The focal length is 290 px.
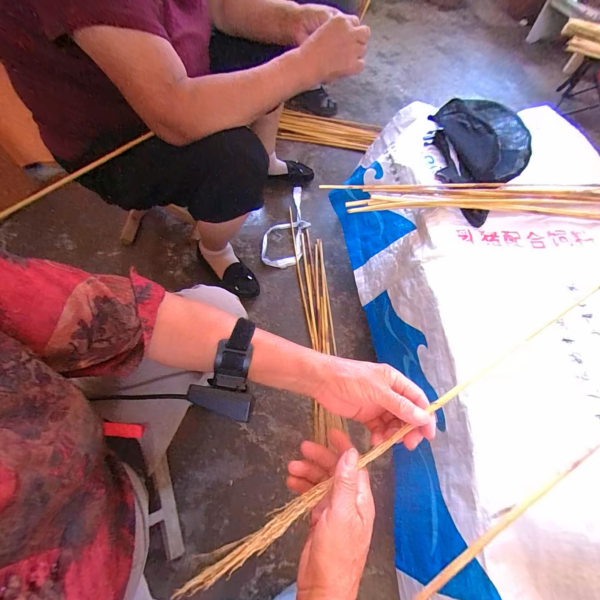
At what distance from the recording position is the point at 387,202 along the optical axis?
576 millimetres

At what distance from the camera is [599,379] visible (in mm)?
438

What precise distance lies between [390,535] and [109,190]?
95.2 centimetres

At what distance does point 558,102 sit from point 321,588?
5.630 ft

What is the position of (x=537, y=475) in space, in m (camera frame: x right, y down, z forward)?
(0.307, 0.226, 0.378)

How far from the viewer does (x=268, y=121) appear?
943 millimetres

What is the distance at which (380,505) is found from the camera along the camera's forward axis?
1.995 feet

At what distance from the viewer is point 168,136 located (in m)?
0.478

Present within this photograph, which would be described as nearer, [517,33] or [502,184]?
[502,184]

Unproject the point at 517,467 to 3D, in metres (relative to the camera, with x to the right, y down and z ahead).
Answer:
(0.285, 0.221, 0.385)

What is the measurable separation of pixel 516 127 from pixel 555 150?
0.442 meters

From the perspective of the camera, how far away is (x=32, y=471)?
0.599ft

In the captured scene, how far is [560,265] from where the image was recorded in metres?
0.532

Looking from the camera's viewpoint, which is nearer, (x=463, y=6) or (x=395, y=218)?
(x=395, y=218)

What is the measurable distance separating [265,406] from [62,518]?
0.506m

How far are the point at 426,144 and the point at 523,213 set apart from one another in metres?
0.265

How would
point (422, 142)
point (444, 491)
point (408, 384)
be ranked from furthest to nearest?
point (422, 142) → point (444, 491) → point (408, 384)

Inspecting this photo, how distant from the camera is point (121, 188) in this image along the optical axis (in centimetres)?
67.3

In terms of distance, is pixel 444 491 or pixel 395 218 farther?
pixel 395 218

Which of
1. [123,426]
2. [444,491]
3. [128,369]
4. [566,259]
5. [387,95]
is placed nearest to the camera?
[128,369]

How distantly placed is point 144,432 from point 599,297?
736 mm

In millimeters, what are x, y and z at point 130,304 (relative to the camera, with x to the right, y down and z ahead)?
(-161, 4, 278)

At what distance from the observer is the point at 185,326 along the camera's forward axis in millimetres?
299
